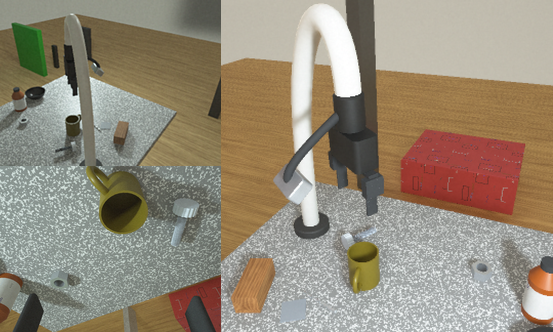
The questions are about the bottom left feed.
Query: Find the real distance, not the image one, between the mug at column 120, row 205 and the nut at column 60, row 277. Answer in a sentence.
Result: It comes to 21.5 centimeters.
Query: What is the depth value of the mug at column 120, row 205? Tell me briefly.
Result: Around 30.7 centimeters.
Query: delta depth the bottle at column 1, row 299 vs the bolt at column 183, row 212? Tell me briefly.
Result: About 9.2 centimeters.
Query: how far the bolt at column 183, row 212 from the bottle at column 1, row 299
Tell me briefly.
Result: About 39.3 centimeters.
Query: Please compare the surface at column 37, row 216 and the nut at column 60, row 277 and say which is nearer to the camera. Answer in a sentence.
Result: I'd say the surface at column 37, row 216.
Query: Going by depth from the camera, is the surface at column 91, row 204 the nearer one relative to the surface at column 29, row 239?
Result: yes
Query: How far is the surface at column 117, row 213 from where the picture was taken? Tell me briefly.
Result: Estimated at 29.8 centimeters.
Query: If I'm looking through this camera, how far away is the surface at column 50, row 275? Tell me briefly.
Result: 42.7 centimeters or so.
